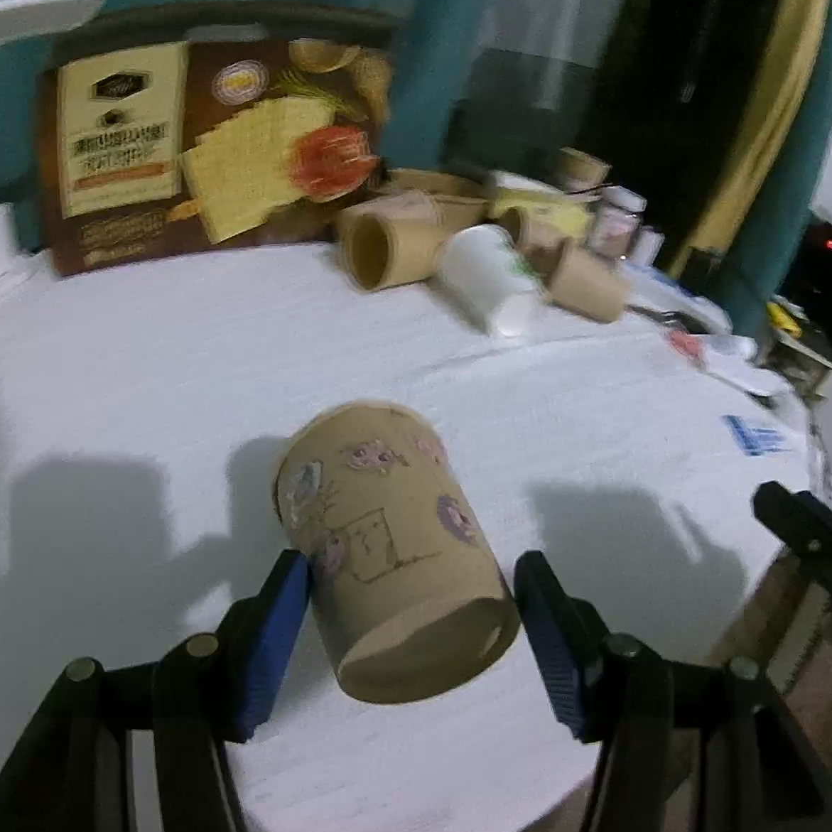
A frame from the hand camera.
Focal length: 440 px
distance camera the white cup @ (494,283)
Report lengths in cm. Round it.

32 cm

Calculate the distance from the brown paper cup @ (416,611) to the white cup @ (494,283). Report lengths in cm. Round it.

29 cm

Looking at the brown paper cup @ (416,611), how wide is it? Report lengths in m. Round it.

0.05 m

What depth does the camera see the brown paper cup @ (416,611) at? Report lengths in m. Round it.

0.10 m

